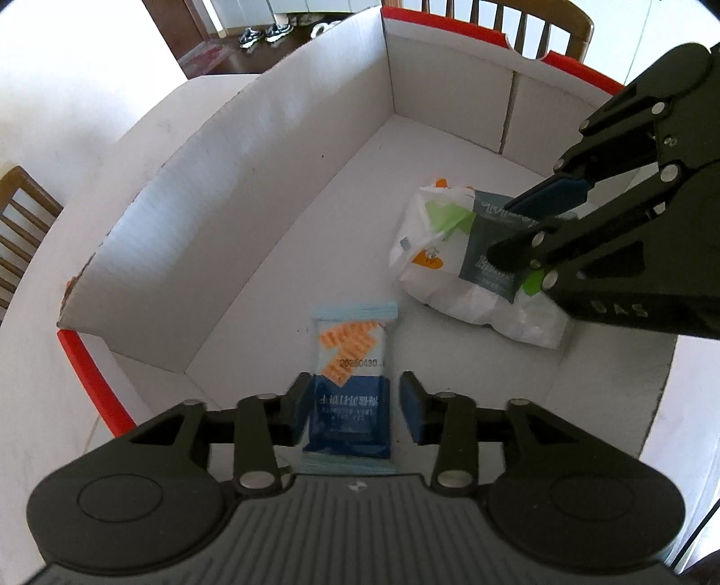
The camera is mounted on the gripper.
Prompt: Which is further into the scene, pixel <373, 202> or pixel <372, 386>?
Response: I'd go with pixel <373, 202>.

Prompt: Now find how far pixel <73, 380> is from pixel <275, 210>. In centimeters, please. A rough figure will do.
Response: Close to 25 cm.

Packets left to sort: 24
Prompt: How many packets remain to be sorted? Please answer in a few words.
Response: 24 packets remain

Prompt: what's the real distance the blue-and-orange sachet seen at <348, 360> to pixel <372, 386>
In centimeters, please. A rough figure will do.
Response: Around 2 cm.

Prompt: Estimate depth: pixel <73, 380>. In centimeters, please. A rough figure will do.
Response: Depth: 23 cm.

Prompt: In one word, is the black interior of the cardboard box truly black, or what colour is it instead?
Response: White

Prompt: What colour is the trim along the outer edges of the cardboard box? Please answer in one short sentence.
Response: The trim of the box is red.

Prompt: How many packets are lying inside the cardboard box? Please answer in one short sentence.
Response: There are two packets inside the box.

